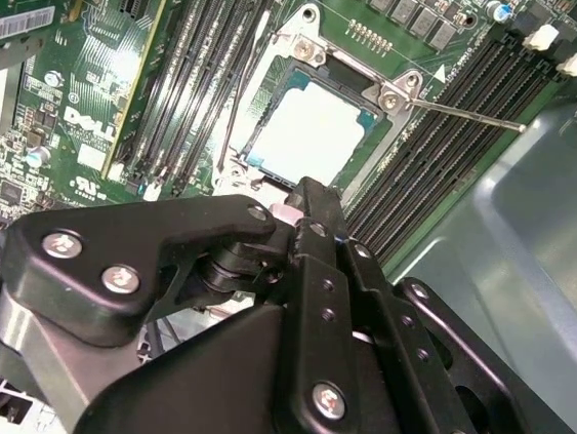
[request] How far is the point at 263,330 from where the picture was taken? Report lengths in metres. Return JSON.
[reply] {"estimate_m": 0.078}
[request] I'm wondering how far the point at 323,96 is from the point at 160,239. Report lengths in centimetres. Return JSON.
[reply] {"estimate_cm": 13.0}
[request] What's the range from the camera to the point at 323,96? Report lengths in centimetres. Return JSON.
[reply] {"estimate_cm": 19.0}
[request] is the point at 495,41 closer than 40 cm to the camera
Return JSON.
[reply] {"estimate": true}
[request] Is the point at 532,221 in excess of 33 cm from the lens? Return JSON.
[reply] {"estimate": false}
